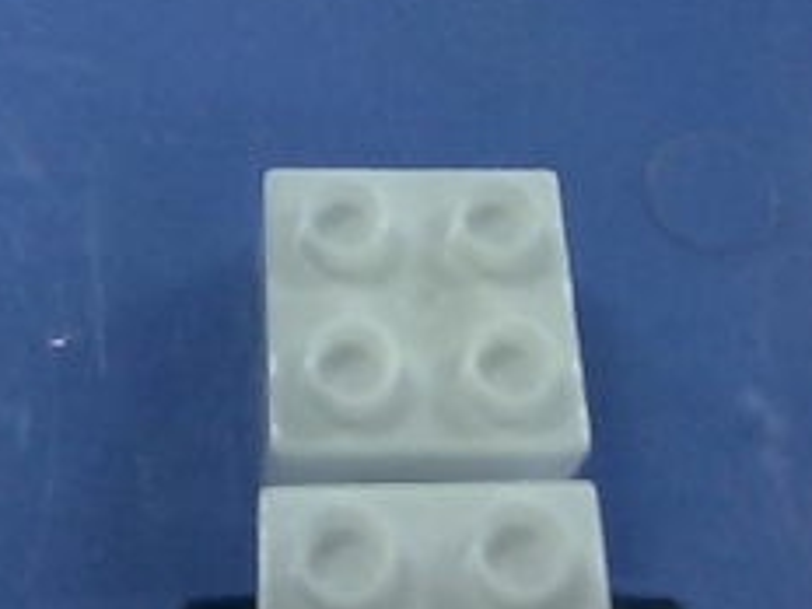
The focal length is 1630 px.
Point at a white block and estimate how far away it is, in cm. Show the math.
Position in the image: (425, 362)
Edges: (267, 325), (575, 325)
Apparent span = 575 - 267 = 308 px
Real span ~ 3.1 cm
Depth = focal length * real span / apparent span = 1630 * 3.1 / 308 = 16.4 cm
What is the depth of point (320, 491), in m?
0.150
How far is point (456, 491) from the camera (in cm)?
15.1
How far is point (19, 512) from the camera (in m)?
0.171
